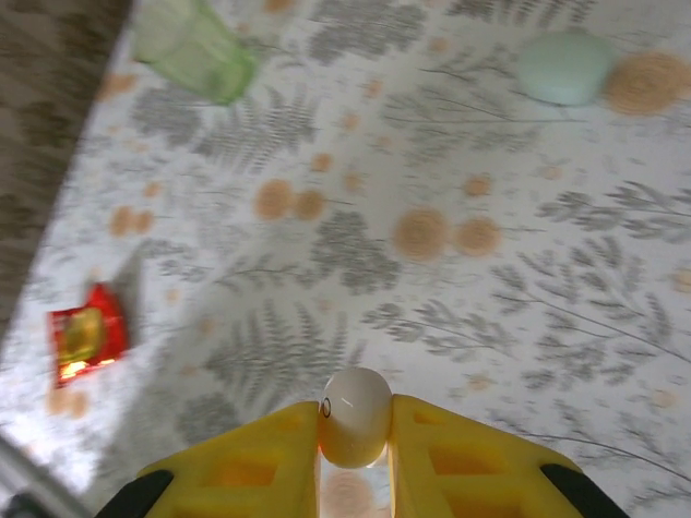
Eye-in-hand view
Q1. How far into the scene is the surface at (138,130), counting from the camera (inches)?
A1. around 20.6in

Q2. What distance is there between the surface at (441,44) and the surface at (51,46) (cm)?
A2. around 56.6cm

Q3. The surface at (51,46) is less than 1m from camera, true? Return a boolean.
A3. true

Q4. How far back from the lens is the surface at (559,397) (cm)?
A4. around 25.0cm

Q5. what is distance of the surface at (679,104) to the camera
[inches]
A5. around 10.2in

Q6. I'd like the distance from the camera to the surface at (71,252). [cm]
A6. around 52.4cm

